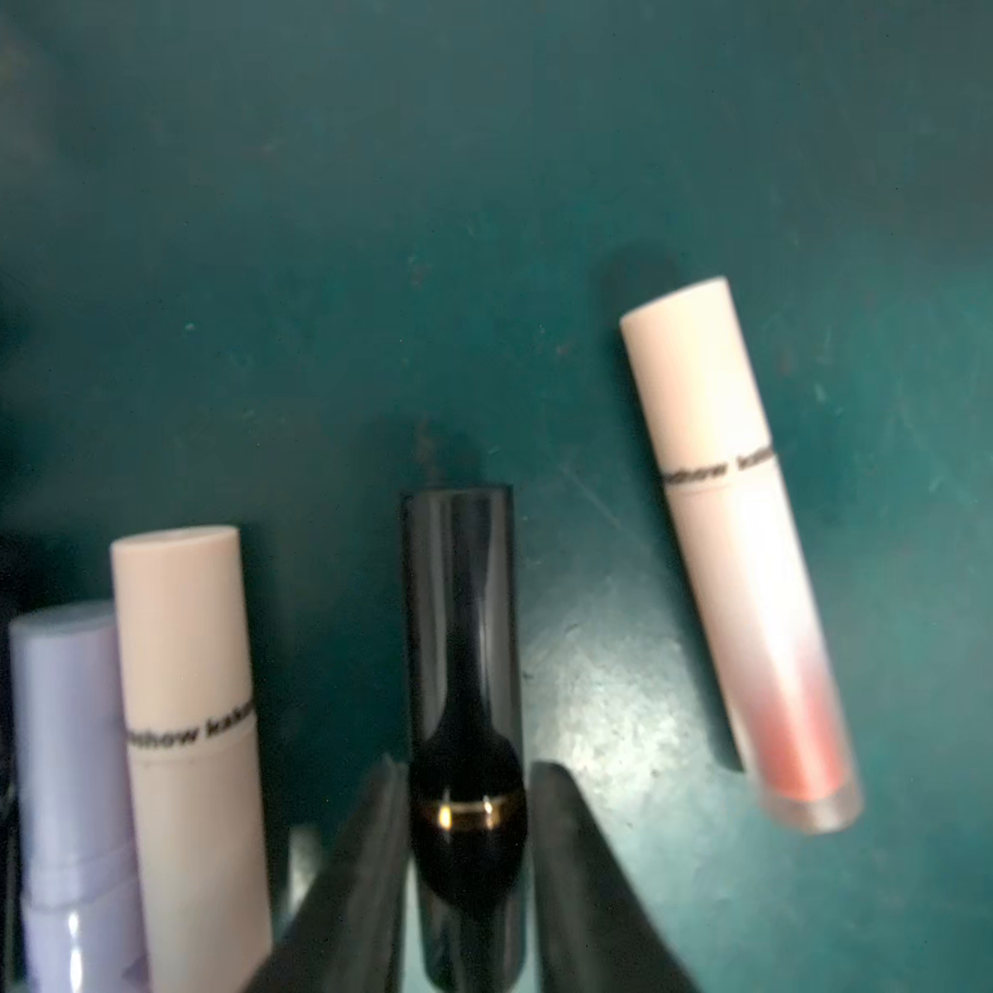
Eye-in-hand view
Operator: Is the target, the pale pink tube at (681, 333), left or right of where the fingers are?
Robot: right
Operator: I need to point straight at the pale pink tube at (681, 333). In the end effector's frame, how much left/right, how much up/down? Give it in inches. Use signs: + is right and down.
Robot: 1.4, -2.6
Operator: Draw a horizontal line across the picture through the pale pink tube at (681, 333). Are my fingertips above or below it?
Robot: below
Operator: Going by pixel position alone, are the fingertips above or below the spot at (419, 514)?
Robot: below
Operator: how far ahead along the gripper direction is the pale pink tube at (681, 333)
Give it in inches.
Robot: 1.3
